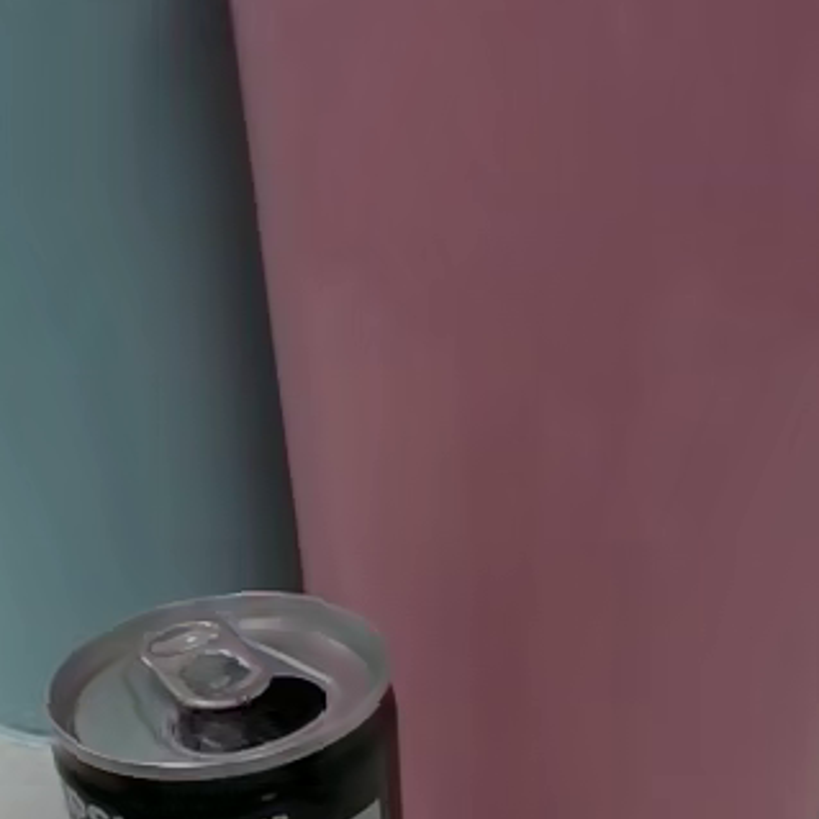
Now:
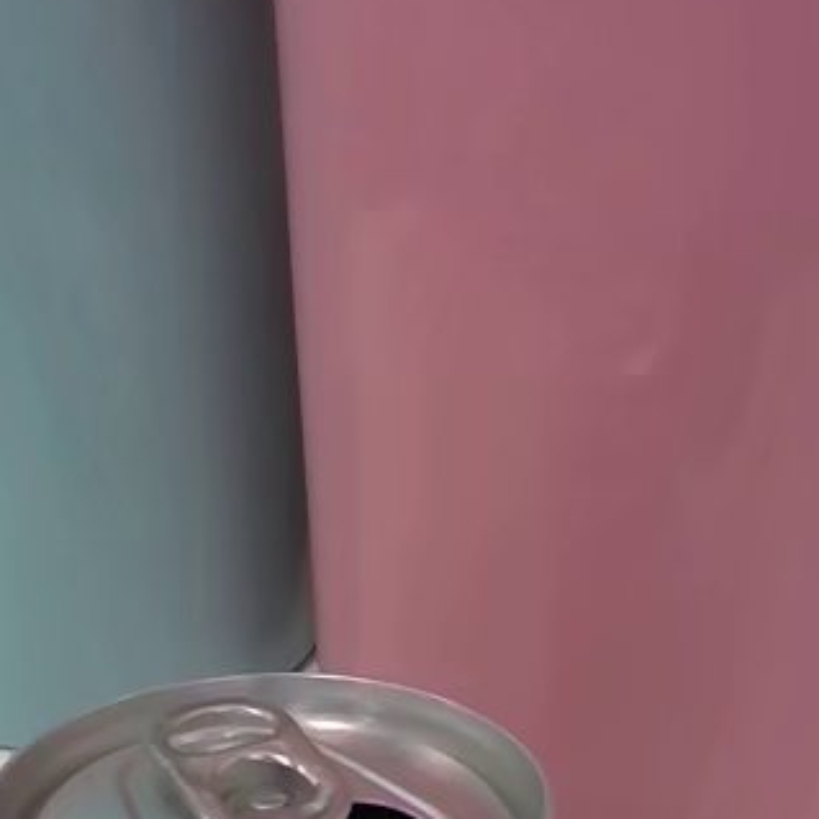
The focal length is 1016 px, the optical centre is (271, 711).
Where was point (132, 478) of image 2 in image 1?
[158, 504]
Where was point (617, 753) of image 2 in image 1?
[527, 693]
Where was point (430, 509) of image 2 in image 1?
[373, 509]
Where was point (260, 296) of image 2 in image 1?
[256, 357]
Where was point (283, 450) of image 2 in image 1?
[282, 479]
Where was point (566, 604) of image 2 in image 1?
[474, 575]
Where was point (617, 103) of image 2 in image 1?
[464, 213]
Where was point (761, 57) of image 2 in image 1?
[553, 181]
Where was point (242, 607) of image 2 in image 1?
hidden
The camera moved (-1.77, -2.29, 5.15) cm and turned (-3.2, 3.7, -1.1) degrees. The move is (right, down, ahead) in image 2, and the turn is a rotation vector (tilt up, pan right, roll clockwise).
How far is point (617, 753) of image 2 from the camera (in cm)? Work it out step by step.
In image 1: (527, 693)
Lens distortion: small
With the camera's turn undone = (527, 693) rotated by (3.2, -3.7, 1.1) degrees = (460, 641)
Shift in x = 460 − 617 = -157 px
Pixels from centre = 460 − 271 = 189 px
Depth = (focal length × move right − pixels from centre × move ahead) ÷ shift = (1016 × (-1.77) − 189 × 5.15) ÷ (-157) = (-1798.32 − 973.35) ÷ (-157) = -2771.67 ÷ (-157) = 17.7 cm
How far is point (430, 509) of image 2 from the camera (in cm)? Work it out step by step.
In image 1: (373, 509)
Lens distortion: small
With the camera's turn undone = (373, 509) rotated by (3.2, -3.7, 1.1) degrees = (312, 452)
Shift in x = 312 − 430 = -118 px
Pixels from centre = 312 − 271 = 41 px
Depth = (focal length × move right − pixels from centre × move ahead) ÷ shift = (1016 × (-1.77) − 41 × 5.15) ÷ (-118) = (-1798.32 − 211.15) ÷ (-118) = -2009.47 ÷ (-118) = 17.0 cm
